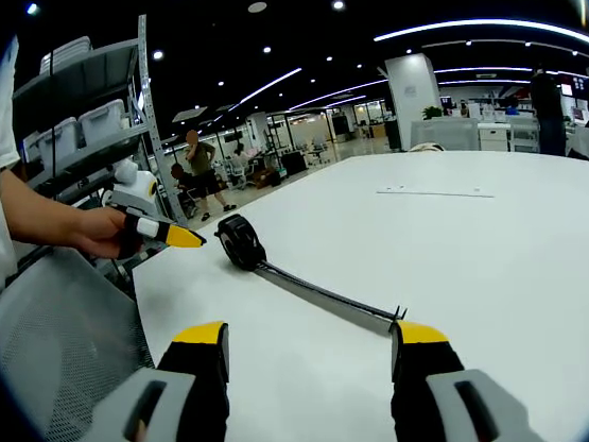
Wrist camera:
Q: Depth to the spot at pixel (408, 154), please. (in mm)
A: Around 920 mm
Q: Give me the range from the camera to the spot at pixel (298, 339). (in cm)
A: Around 20.6 cm
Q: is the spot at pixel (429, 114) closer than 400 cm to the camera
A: Yes
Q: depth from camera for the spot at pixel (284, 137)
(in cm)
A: Around 551.8 cm
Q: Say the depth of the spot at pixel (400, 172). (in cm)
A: Around 66.5 cm
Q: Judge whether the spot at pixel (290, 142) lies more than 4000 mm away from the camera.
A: Yes
